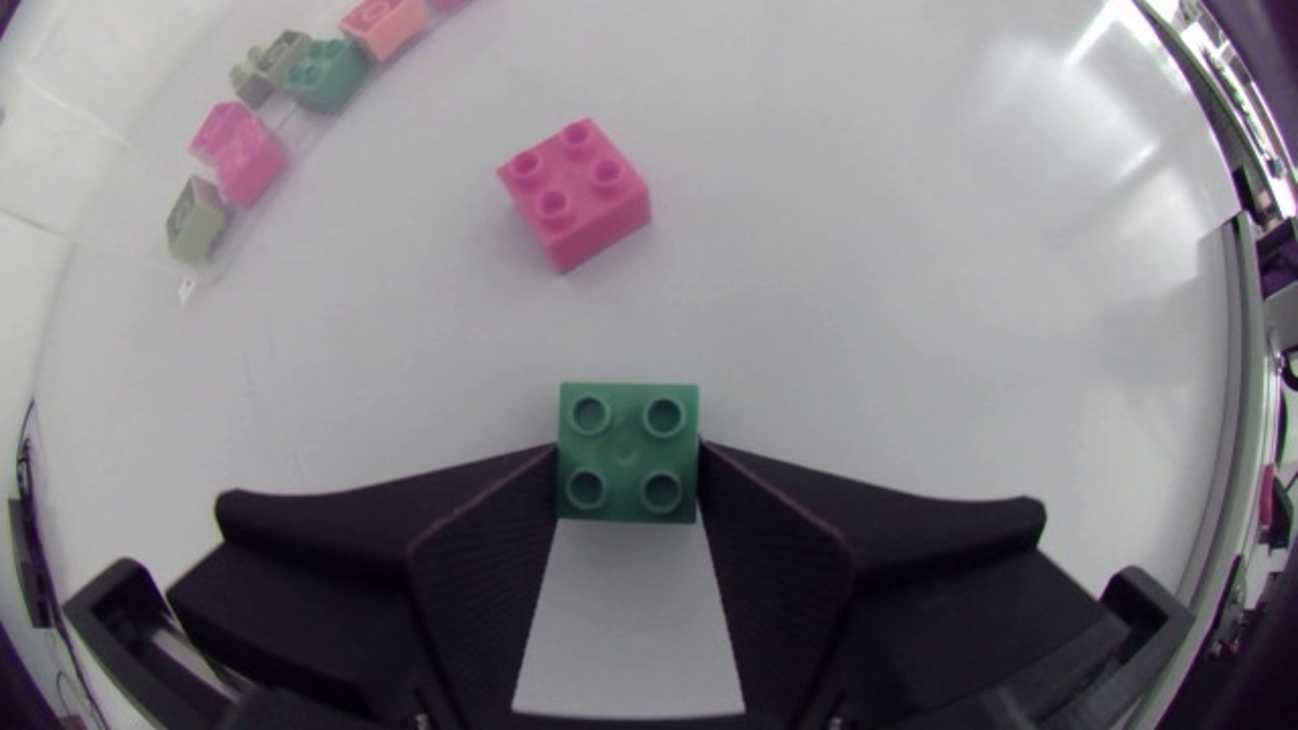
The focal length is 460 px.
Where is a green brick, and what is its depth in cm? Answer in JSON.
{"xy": [631, 430], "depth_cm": 9.7}
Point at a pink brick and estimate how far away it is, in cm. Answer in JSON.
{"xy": [579, 191], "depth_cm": 11.7}
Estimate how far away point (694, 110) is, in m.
0.143
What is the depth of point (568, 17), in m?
0.163
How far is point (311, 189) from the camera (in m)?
0.153
